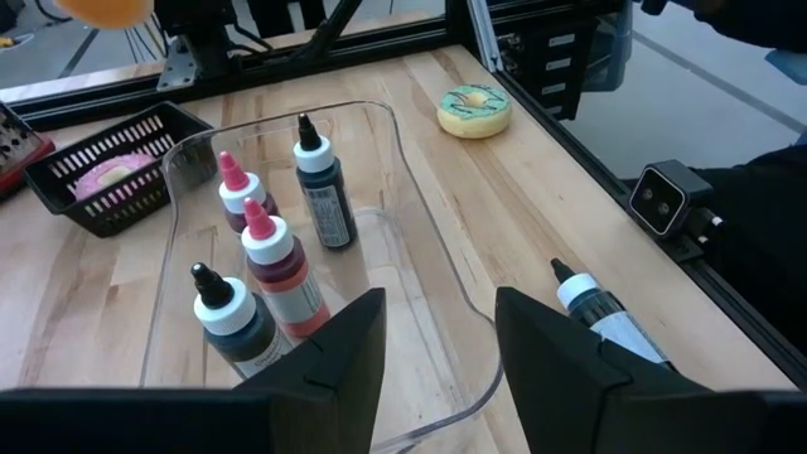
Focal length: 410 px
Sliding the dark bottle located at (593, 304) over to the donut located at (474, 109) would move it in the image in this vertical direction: up.
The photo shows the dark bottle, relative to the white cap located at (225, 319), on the right.
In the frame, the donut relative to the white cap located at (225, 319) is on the right.
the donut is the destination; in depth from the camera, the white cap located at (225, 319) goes farther
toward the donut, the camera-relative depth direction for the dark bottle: farther
